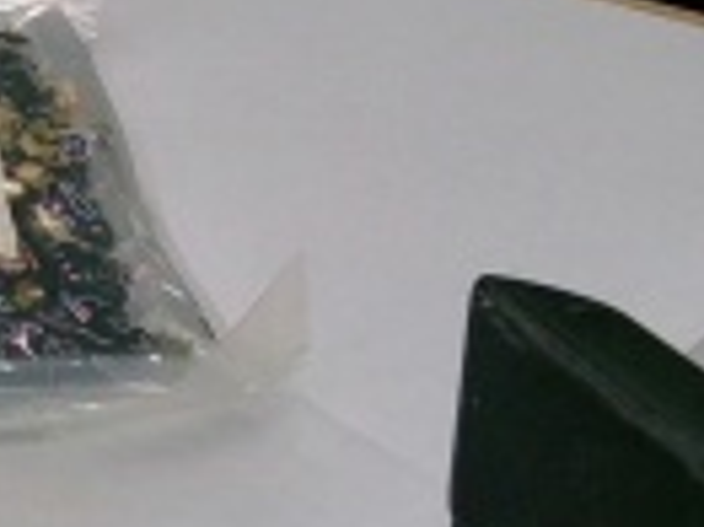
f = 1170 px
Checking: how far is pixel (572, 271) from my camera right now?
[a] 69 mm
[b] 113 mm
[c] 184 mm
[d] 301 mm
d
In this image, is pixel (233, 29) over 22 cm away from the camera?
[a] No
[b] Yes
b
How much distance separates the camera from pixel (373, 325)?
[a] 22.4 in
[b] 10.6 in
b
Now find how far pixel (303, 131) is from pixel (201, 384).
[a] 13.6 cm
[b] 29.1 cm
a
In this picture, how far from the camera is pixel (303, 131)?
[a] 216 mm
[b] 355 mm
b
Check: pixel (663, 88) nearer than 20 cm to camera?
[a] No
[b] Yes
a
